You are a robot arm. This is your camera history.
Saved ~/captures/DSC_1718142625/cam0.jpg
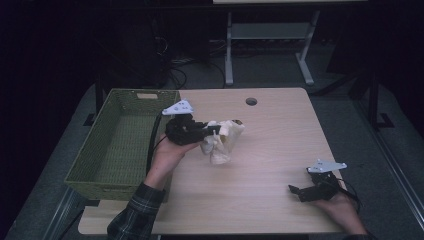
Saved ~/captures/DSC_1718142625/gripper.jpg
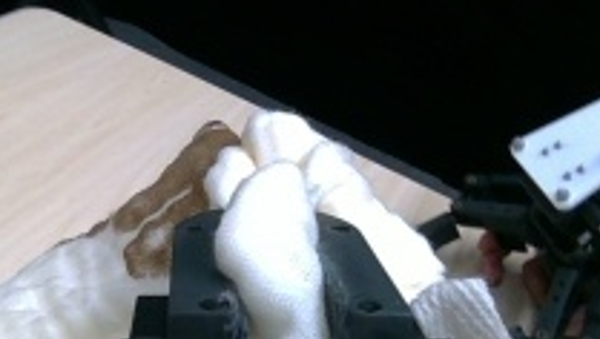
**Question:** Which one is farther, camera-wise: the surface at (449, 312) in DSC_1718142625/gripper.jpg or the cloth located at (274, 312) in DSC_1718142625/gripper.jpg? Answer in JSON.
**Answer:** {"estimate": "surface at (449, 312) in DSC_1718142625/gripper.jpg"}

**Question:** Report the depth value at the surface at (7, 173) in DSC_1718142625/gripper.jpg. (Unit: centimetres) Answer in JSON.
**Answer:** {"estimate_cm": 39.4}

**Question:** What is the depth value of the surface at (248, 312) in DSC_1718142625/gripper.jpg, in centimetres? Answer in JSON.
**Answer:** {"estimate_cm": 8.6}

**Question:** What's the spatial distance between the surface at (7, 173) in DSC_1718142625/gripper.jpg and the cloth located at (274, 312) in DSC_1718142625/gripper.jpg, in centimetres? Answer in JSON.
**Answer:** {"estimate_cm": 36.5}

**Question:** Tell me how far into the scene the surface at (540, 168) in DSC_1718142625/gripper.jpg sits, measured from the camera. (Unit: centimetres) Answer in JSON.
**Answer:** {"estimate_cm": 35.6}

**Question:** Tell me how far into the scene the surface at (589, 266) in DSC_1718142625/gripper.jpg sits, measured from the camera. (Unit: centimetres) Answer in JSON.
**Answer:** {"estimate_cm": 37.0}

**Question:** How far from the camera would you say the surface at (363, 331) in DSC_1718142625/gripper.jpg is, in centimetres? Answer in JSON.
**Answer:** {"estimate_cm": 7.9}

